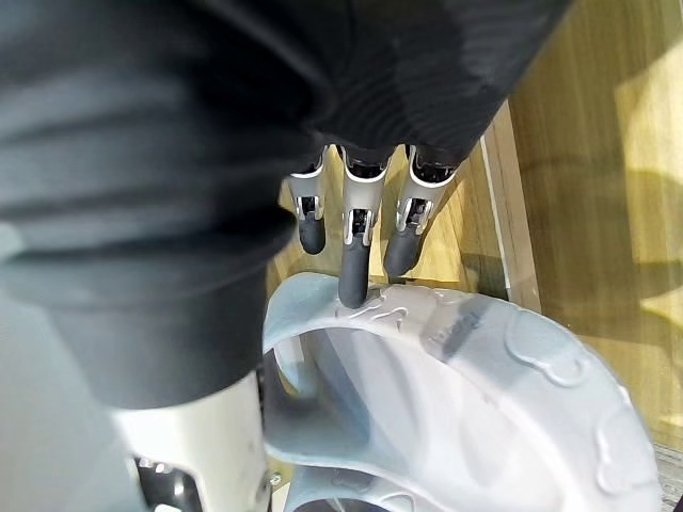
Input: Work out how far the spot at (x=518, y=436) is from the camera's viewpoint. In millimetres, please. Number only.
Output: 118
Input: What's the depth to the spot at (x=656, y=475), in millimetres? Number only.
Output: 98
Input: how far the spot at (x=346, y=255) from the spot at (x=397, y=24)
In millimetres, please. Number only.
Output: 107
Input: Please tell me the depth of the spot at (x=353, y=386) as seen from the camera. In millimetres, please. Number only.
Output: 191
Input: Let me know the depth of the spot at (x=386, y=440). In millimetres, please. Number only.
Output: 176
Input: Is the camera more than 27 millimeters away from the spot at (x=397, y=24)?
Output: Yep.
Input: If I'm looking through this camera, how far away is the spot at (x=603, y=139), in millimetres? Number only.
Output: 192
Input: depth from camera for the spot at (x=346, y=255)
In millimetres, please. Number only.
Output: 147
